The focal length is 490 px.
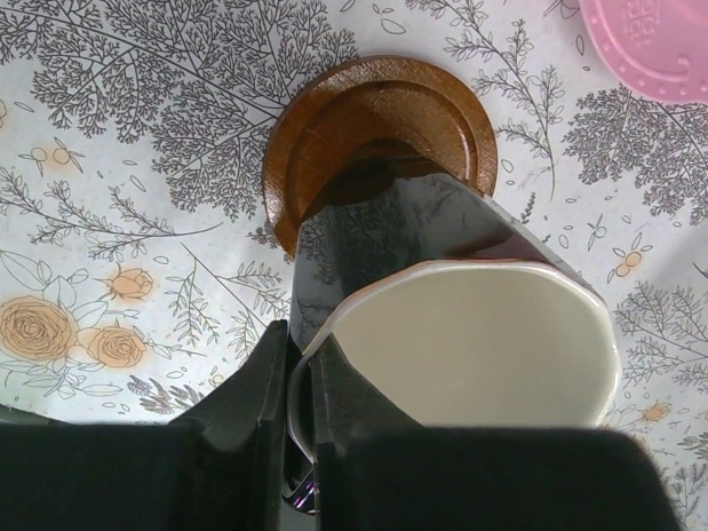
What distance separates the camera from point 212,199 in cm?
22.3

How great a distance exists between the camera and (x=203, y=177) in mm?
218

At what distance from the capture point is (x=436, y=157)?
229 millimetres

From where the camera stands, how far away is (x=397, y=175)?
0.585 feet

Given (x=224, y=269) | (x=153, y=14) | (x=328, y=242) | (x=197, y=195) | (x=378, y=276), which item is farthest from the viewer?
(x=224, y=269)

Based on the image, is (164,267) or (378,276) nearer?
(378,276)

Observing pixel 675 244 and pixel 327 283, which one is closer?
pixel 327 283

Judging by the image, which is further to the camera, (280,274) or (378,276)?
(280,274)

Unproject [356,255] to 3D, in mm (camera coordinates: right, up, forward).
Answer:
(0, 3, 126)

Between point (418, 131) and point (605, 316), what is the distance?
12.4cm

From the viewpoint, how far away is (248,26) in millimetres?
194

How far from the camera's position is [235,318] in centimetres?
25.5

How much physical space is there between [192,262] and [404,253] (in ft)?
0.484

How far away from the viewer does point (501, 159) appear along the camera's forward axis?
0.246 m

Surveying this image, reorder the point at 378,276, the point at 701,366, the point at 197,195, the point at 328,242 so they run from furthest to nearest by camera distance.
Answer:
the point at 701,366
the point at 197,195
the point at 328,242
the point at 378,276

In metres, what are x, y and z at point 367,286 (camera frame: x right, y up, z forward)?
(0.003, -0.005, 0.111)

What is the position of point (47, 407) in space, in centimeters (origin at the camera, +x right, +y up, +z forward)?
(-16.9, -7.9, 25.5)

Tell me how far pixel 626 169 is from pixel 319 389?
0.237m

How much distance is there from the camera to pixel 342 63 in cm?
20.8

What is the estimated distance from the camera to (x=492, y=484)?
3.2 cm

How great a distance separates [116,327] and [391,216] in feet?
0.568

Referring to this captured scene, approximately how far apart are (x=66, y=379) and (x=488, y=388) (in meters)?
0.218
